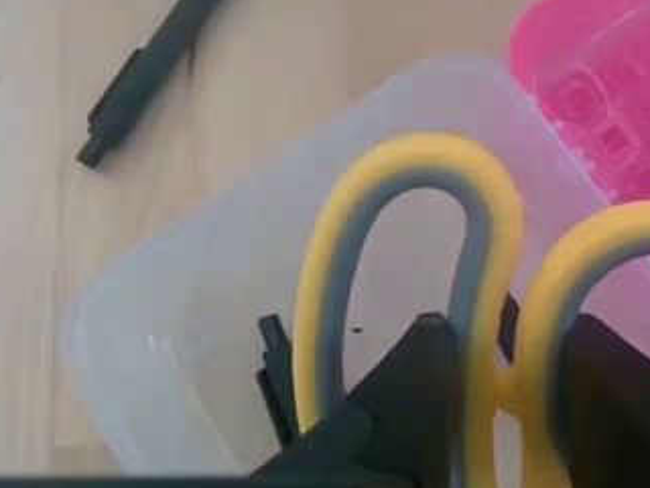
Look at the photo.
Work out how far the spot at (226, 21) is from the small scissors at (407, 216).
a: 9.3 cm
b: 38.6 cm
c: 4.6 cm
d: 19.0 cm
a
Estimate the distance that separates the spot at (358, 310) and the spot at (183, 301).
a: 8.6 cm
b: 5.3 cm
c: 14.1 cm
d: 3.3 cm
b
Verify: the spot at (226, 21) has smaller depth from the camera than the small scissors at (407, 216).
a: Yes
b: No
b
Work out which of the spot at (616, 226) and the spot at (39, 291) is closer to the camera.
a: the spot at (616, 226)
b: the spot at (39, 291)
a
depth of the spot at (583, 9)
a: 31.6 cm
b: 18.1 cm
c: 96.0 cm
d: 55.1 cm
b
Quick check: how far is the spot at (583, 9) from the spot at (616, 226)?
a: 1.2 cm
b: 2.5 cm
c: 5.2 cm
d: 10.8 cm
d
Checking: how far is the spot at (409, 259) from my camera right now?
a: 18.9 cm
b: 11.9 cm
a
